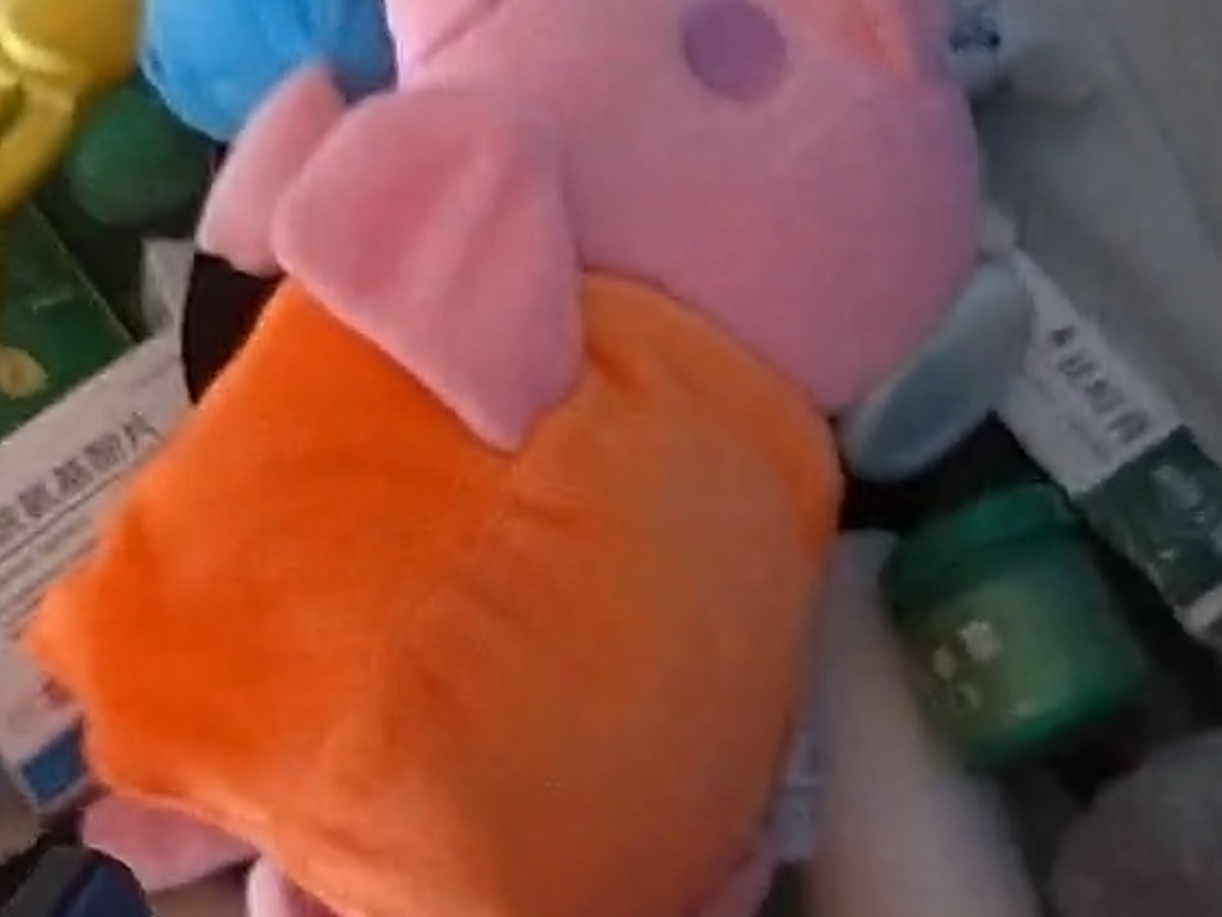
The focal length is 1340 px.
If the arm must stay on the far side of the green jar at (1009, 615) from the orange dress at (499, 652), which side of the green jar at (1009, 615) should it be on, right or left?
Right.
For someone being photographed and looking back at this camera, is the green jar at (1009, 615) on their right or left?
Left.
